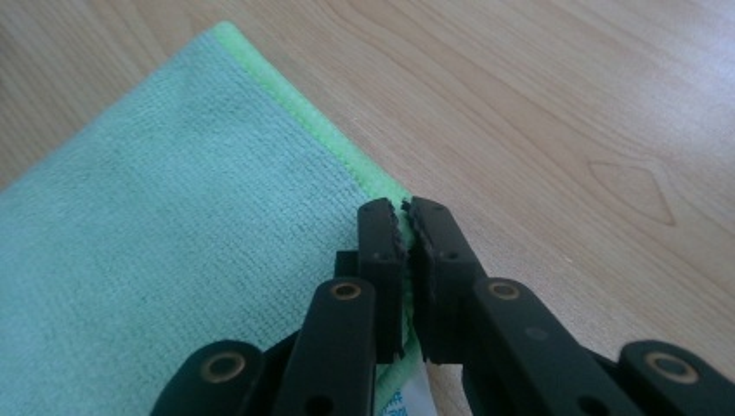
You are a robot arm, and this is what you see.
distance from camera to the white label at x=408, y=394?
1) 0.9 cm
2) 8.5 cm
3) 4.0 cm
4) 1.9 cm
2
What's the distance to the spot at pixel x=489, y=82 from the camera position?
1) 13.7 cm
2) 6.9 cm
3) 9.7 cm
1
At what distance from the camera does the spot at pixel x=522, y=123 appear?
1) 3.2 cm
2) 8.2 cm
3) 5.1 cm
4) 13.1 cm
4
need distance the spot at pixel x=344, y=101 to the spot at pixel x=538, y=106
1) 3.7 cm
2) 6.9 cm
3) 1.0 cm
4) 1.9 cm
2
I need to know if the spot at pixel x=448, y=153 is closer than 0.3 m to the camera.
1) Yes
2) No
1
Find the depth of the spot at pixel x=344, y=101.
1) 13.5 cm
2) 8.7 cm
1
